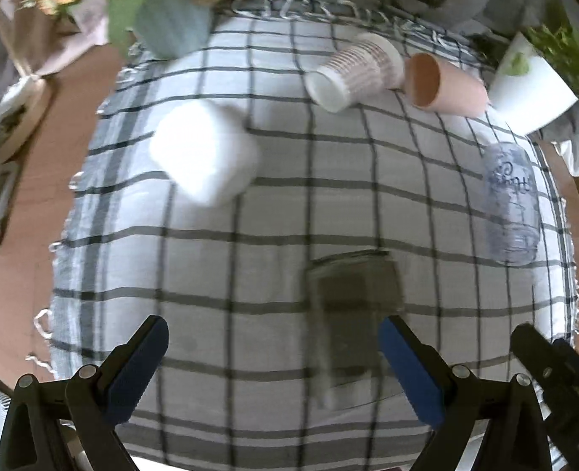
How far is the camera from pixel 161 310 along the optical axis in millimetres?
182

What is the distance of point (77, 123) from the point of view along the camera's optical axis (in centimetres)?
23.8

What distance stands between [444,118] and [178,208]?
0.329 meters

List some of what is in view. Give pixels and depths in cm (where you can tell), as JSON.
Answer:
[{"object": "white plant pot", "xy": [533, 85]}, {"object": "ribbed paper cup", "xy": [355, 70], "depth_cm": 20.5}, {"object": "round wooden tray", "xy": [20, 114]}, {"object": "checked cloth", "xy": [235, 219], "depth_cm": 20.8}, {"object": "brown table", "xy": [67, 97]}, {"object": "dark smoky glass", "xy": [350, 312]}]

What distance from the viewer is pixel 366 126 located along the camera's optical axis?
0.248m

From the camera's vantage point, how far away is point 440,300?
7.87 inches

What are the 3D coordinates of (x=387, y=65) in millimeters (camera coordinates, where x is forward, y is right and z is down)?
(210, 103, -174)

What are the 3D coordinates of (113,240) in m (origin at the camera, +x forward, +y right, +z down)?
(0.194, -0.157, 0.004)

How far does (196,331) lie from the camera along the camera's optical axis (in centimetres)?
18.0

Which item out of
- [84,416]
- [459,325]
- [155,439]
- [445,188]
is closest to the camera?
[84,416]

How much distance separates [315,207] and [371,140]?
10.0 cm

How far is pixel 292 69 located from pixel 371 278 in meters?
0.253

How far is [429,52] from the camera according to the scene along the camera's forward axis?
1.043 ft

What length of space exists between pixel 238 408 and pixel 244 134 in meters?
0.209

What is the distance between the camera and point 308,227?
210 millimetres

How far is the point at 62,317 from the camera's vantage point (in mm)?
169

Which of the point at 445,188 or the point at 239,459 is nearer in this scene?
the point at 239,459

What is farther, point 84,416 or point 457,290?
point 457,290
